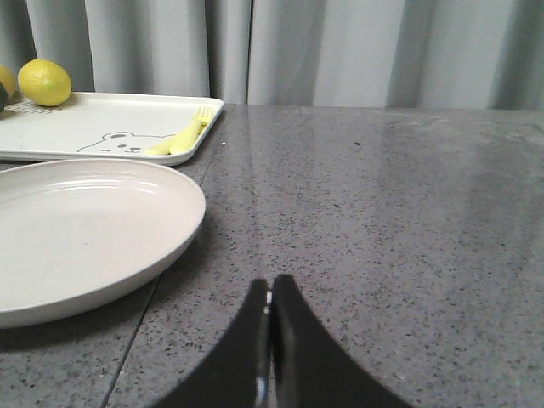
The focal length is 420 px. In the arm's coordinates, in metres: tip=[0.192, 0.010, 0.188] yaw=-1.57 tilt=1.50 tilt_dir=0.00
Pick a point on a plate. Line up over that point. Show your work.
Plate: at (91, 227)
Where the gripper would land: below the picture
Offset right in the picture ≈ -0.136 m
Offset up in the picture ≈ 0.178 m
Picture right, in the arm's axes = (cos(yaw), sin(yaw)) = (cos(-1.57), sin(-1.57)) = (0.001, -1.000)
Picture up, in the arm's axes = (-sin(yaw), cos(yaw)) = (1.000, 0.001)
Move = offset right * picture right + offset up * picture up = -0.136 * (0.001, -1.000) + 0.178 * (1.000, 0.001) = (0.178, 0.136) m
Goal = tip + move = (0.192, 0.010) + (0.178, 0.136) = (0.370, 0.146) m
Distance to move = sqrt(0.178^2 + 0.136^2) = 0.224 m
Lined up before the move (within 0.02 m)? 0.224 >= 0.02, so no
